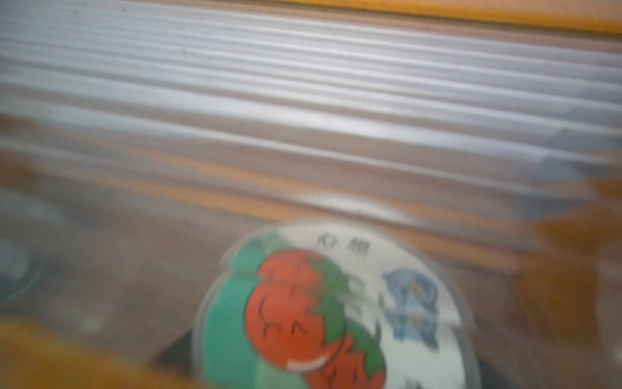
Input: Please verify whether the lens is less than 30 mm from the surface at (480, 364).
Output: nope
Input: Find the depth of the surface at (372, 361). [mm] No need to be exact. Use a full sentence.
Output: From the lens, the surface at (372, 361) is about 63 mm away.
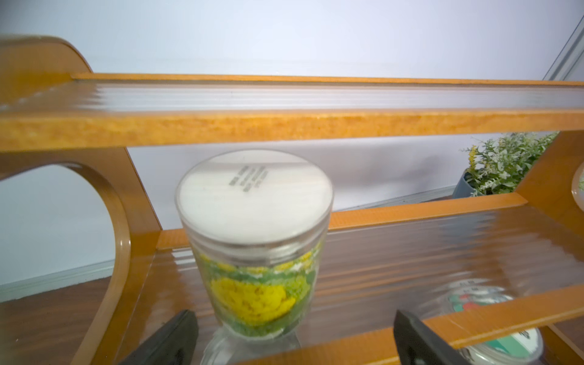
Input: Please verify whether the lens is less than 120 mm from the surface at (485, 297).
Output: nope
Input: Find the depth of the surface at (487, 17). [mm] No need to be exact. Use a full sentence.
Output: From the lens, the surface at (487, 17) is about 344 mm away.
